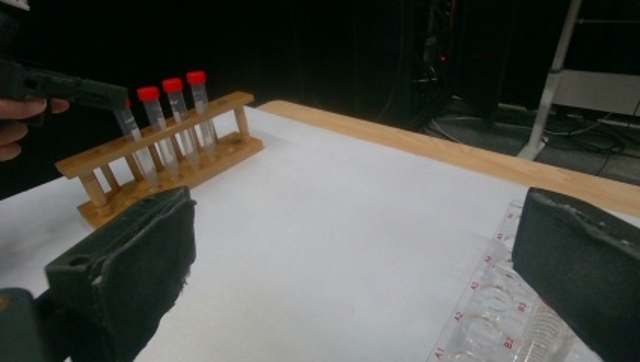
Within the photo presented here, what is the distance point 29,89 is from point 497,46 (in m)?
1.651

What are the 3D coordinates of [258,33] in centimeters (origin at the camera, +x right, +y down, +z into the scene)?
(-27.4, -66.3, 147.9)

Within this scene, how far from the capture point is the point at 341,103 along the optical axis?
1.723 m

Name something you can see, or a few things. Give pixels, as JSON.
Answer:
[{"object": "clear plastic rack", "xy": [491, 323]}]

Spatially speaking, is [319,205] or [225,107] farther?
[225,107]

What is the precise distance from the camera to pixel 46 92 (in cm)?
29.3

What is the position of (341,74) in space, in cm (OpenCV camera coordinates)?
(11.1, -52.7, 163.5)

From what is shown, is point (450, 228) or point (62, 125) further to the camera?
point (62, 125)

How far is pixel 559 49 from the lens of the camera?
1289 mm

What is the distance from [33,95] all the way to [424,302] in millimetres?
374

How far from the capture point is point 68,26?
0.897 metres

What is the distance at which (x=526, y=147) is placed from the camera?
1545 mm

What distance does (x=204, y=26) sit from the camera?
1250 mm

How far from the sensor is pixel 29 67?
0.309 metres

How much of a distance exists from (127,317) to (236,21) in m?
1.505

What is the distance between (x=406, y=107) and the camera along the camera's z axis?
1.618 metres

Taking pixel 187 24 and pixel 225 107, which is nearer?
pixel 225 107

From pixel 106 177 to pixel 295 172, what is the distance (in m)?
0.229
